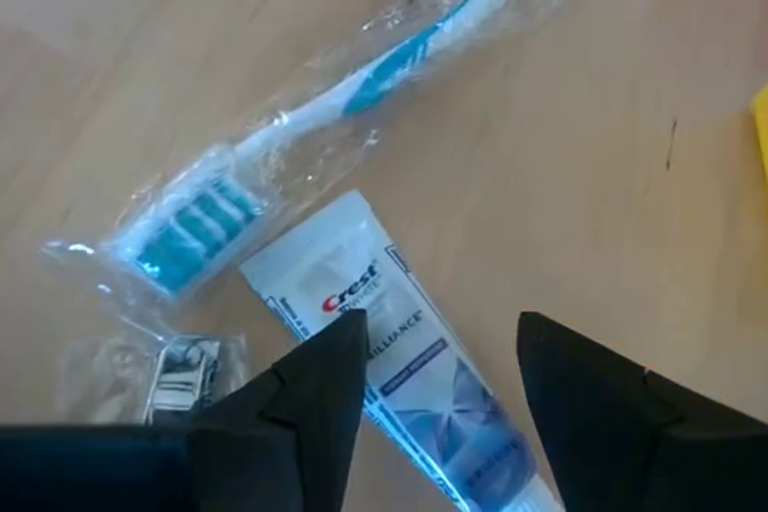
Question: Suppose someone rolled the toothpaste tube at pixel (330, 270) directly at the toothbrush at pixel (185, 236). Would it head toward the right or left of the photo?
Answer: left

Question: The arm must reach the toothpaste tube at pixel (330, 270), starting from the toothbrush at pixel (185, 236); which direction across the image is that, left or right?
Answer: right

